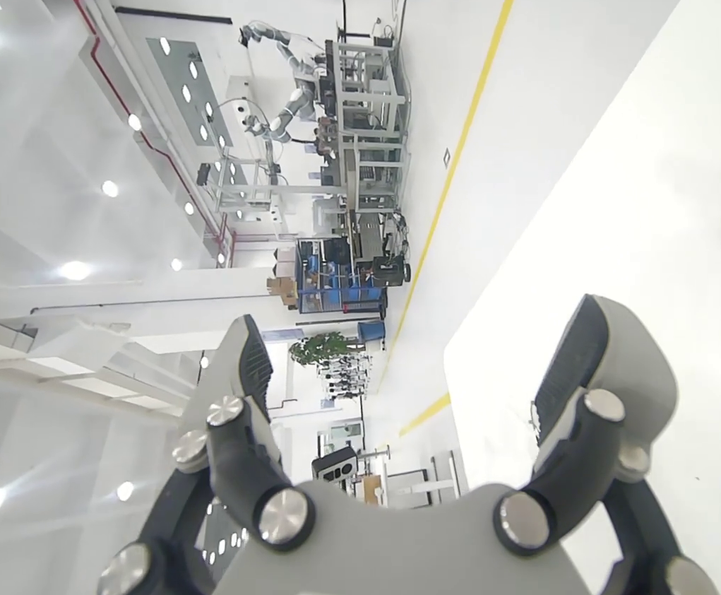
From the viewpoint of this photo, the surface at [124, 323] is 560.3 cm away.
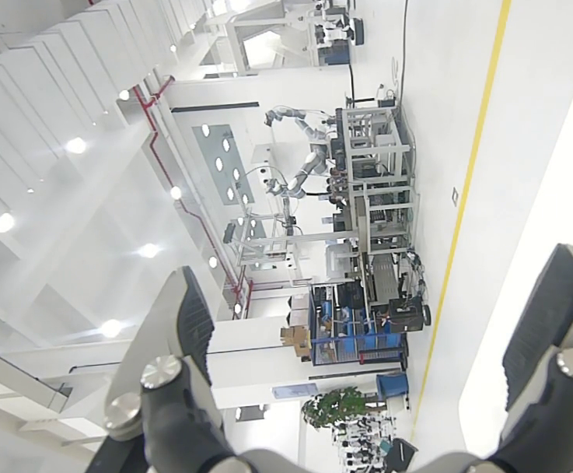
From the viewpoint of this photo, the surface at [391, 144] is 401.4 cm away.
